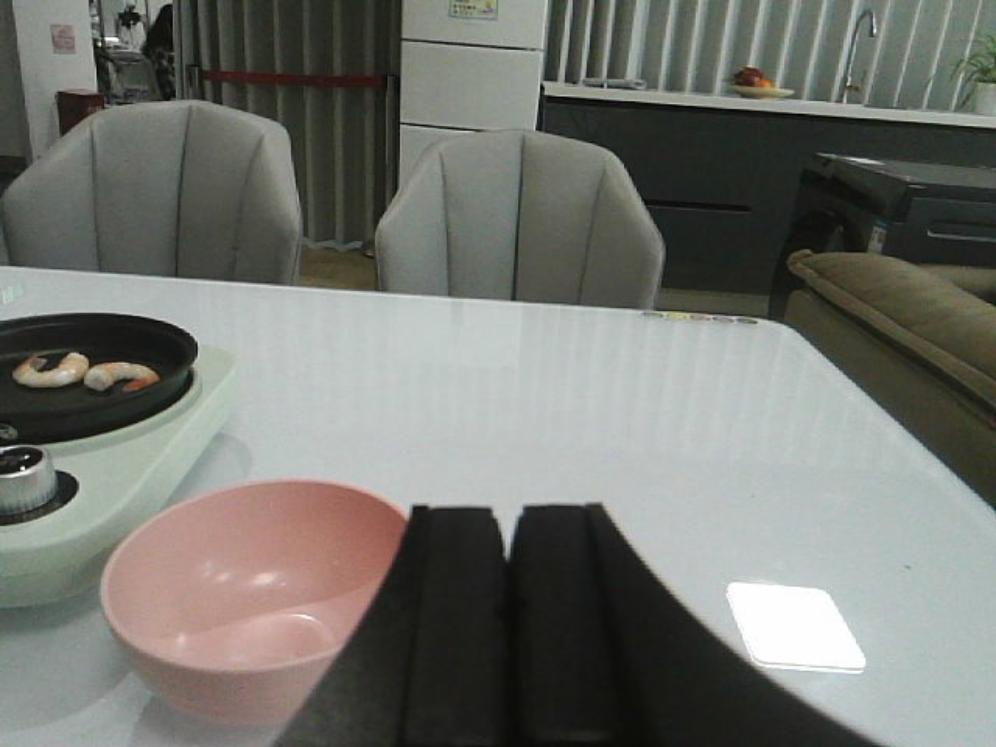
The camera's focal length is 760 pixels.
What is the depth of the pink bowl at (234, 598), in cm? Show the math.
Actual span: about 12.2 cm
Opposite edges: (162, 698), (306, 482)
Apparent span = sqrt((306 - 162)^2 + (698 - 482)^2) = 260 px
Distance = focal length * actual span / apparent span = 760 * 12.2 / 260 = 35.7 cm
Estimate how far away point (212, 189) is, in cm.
131.9
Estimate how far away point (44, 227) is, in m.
1.265
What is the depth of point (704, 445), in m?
0.604
